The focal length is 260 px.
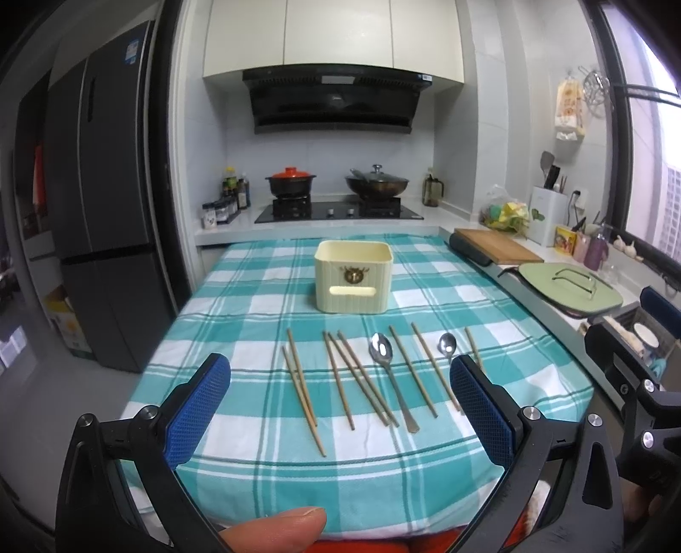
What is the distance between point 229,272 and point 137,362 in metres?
1.01

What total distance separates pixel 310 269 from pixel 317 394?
449 mm

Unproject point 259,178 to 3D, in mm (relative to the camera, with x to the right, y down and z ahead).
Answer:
(-455, -599, 1396)

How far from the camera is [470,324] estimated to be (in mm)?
515

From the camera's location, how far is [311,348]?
46.1 centimetres

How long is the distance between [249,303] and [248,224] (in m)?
0.55

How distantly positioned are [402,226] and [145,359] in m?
1.46

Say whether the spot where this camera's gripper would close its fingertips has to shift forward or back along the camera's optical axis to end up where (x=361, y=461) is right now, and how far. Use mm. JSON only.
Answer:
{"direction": "forward", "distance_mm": 132}

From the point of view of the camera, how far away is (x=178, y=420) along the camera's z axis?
0.210 feet

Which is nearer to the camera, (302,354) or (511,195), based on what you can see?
(302,354)

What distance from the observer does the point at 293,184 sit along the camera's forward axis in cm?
112.6

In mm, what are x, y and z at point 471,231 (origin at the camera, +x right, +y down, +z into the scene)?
(508, -193, 899)

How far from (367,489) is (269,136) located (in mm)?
1558

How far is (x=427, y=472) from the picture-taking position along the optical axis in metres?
0.24

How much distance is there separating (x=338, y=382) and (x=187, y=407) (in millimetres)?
341

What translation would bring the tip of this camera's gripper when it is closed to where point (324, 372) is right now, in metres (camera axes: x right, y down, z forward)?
(-0.022, 0.112, 0.279)

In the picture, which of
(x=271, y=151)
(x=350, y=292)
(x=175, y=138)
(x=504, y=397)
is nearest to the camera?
(x=504, y=397)

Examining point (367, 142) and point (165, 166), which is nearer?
point (165, 166)

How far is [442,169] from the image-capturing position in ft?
4.39

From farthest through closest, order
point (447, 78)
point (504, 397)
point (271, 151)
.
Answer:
1. point (271, 151)
2. point (447, 78)
3. point (504, 397)

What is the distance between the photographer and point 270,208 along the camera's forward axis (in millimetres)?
1304

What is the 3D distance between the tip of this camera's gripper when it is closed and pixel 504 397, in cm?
8.3

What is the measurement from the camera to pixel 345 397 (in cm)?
36.2

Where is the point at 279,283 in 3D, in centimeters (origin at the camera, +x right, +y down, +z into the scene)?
(-15.6, 0.4, 68.7)

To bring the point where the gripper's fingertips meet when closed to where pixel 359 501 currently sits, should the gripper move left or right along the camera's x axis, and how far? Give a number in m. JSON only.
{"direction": "right", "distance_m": 0.024}

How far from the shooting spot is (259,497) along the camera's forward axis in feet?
0.69

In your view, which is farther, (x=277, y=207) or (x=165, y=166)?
(x=277, y=207)
